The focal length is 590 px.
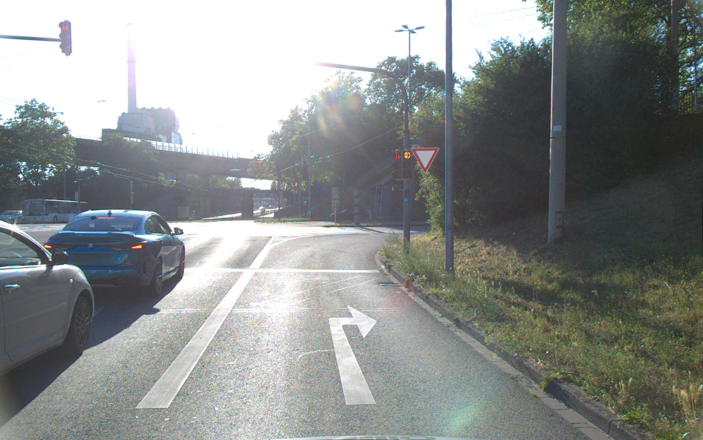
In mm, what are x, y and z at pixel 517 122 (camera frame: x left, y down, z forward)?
(-4900, -2752, 18127)

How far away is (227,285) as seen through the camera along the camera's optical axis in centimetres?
1168

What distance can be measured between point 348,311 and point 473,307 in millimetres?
1868

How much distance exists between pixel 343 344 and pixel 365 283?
5.61m

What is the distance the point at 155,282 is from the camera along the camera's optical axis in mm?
10059

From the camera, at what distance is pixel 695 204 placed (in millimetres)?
12182

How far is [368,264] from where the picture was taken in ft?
54.4

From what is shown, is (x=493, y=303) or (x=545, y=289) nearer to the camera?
(x=493, y=303)

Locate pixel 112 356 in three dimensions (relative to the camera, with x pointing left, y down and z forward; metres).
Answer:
(2.54, 1.38, 6.13)

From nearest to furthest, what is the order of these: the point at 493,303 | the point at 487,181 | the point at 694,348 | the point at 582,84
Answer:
1. the point at 694,348
2. the point at 493,303
3. the point at 582,84
4. the point at 487,181

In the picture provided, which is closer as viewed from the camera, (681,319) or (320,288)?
(681,319)

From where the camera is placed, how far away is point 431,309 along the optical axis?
364 inches

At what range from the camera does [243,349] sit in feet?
21.5

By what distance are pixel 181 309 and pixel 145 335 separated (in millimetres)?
1851

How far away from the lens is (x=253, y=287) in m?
11.6

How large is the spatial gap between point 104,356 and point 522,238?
1088 centimetres

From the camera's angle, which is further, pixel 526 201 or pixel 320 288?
pixel 526 201

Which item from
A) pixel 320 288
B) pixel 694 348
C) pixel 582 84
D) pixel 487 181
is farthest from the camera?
pixel 487 181

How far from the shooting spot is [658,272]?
29.3ft

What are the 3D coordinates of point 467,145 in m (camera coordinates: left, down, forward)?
(-3.46, -2.11, 18.53)

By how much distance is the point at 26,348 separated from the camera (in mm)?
4854

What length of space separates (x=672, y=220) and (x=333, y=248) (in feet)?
42.6

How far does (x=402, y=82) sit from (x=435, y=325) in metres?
11.3
